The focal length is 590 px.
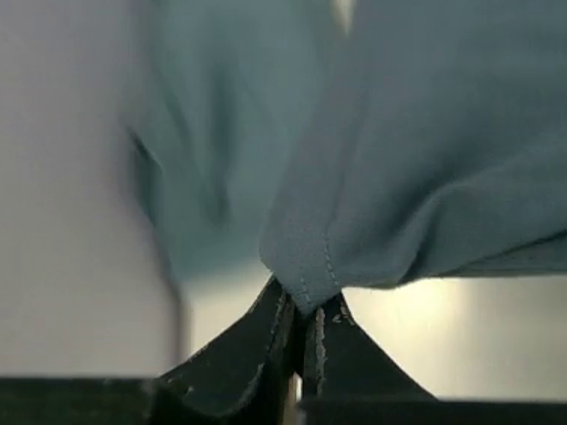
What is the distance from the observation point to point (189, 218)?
1.367 feet

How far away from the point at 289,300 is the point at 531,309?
30.0cm

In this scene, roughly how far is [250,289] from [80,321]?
0.13 m

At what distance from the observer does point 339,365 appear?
0.282 ft

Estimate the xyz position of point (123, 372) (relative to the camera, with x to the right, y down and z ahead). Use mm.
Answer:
(-104, 105, 396)

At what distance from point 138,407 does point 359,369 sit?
54 mm

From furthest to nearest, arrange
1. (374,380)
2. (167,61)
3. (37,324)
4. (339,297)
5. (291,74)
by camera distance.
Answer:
1. (167,61)
2. (291,74)
3. (37,324)
4. (339,297)
5. (374,380)

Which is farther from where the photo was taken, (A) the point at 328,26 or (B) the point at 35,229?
(A) the point at 328,26

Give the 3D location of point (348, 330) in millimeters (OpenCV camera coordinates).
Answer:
(11, 20, 100)

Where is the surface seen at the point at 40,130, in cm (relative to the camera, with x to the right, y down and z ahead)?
(-13.5, -4.5, 34.0)

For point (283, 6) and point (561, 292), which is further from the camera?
point (283, 6)

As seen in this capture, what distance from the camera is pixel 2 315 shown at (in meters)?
0.31

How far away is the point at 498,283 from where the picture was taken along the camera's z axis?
0.38m

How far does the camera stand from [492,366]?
1.222 ft

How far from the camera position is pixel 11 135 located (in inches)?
12.62

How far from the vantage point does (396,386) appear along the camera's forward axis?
78mm

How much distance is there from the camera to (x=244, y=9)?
0.42 m

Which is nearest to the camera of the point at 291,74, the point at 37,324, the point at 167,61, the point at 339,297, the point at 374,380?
the point at 374,380

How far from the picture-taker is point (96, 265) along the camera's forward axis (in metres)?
0.38

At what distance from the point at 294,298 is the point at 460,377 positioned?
0.971ft

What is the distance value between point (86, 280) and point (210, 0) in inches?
8.44

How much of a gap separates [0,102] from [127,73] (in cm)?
12.1

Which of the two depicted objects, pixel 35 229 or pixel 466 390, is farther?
pixel 466 390
